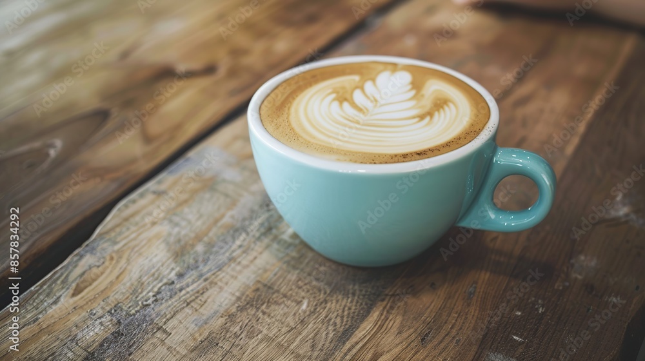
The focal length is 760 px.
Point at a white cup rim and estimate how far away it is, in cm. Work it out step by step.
Position in the image: (367, 167)
Edges: (247, 115), (496, 125)
Apparent size = sqrt((496 - 247)**2 + (125 - 115)**2) = 249 px
Actual size ~ 10.2 cm
Depth = focal length * actual size / apparent size = 760 * 10.2 / 249 = 31.1 cm
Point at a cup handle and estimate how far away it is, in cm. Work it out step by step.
Position in the image: (493, 178)
Edges: (475, 228), (544, 158)
Apparent size = sqrt((544 - 475)**2 + (228 - 158)**2) = 98 px
Actual size ~ 4.2 cm
Depth = focal length * actual size / apparent size = 760 * 4.2 / 98 = 32.6 cm
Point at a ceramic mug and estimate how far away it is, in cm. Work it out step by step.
Position in the image: (392, 189)
Edges: (263, 182), (552, 195)
Apparent size = sqrt((552 - 263)**2 + (195 - 182)**2) = 289 px
Actual size ~ 12.0 cm
Depth = focal length * actual size / apparent size = 760 * 12.0 / 289 = 31.6 cm
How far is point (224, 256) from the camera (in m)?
0.344
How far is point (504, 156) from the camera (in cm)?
32.2
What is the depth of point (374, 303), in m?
0.322
